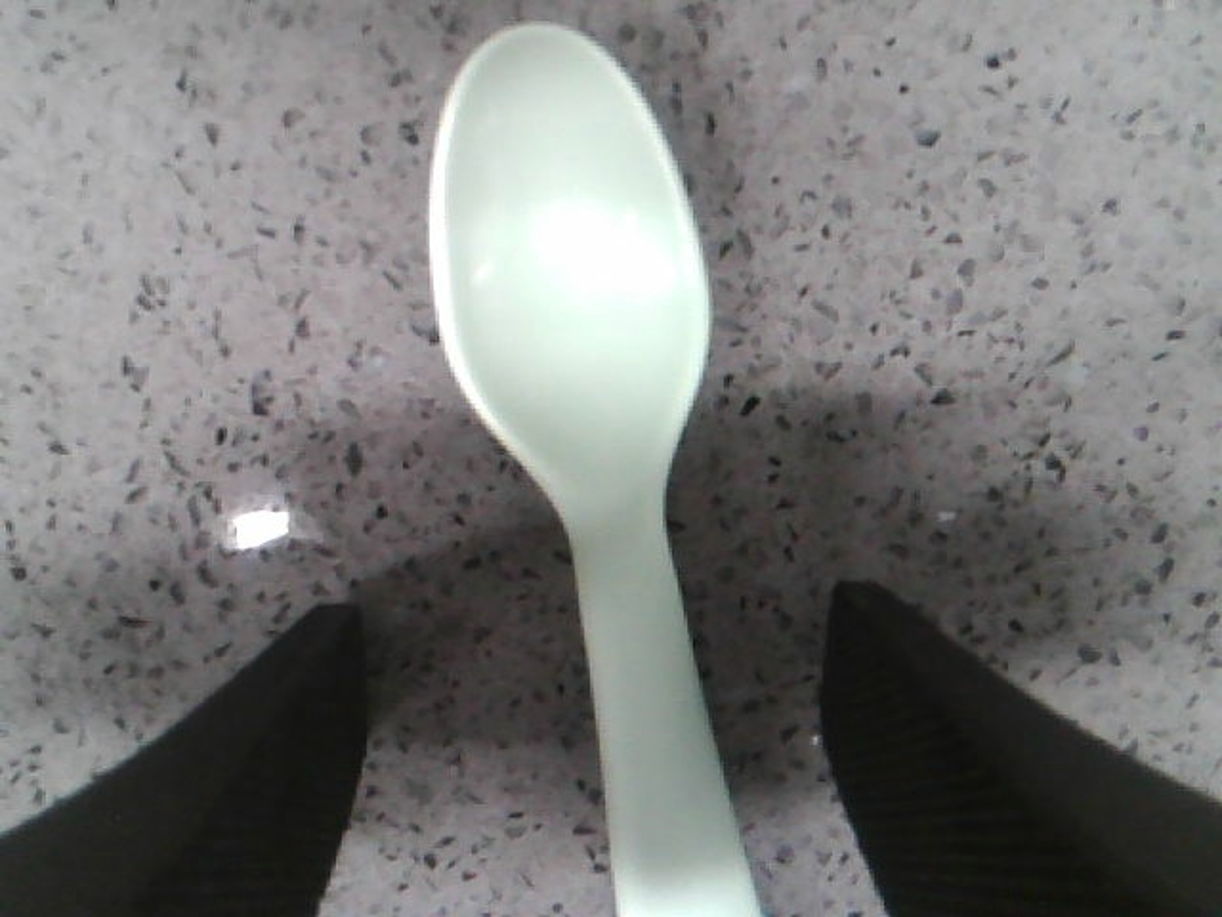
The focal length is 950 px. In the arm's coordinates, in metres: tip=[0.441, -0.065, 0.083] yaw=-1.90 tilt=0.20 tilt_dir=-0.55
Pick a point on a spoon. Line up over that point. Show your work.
Spoon: pixel (575, 344)
Going straight down, the gripper lands at: (588, 649)
Offset right in the image ≈ -0.002 m
Offset up in the image ≈ 0.040 m
Image right, in the arm's axes = (cos(yaw), sin(yaw)) = (cos(-1.90), sin(-1.90)) = (-0.323, -0.946)
Image up, in the arm's axes = (-sin(yaw), cos(yaw)) = (0.946, -0.323)
Move = offset right × image right + offset up × image up = -0.002 × (-0.323, -0.946) + 0.040 × (0.946, -0.323) = (0.038, -0.011) m
Goal = tip + move = (0.441, -0.065) + (0.038, -0.011) = (0.479, -0.076) m
Distance to move = √(0.038² + (-0.011)²) = 0.040 m
Lined up before the move (within 0.02 m)? 0.040 ≥ 0.02, so no
